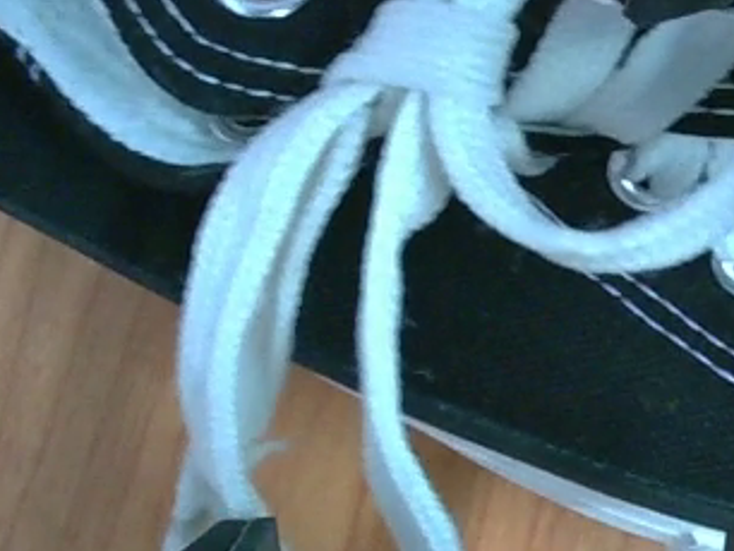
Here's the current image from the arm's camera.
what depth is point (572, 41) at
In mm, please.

90 mm

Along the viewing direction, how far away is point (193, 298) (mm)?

91 mm

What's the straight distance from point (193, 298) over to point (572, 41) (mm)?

44 mm

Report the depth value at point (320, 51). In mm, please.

89 mm

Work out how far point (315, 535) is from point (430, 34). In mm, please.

85 mm

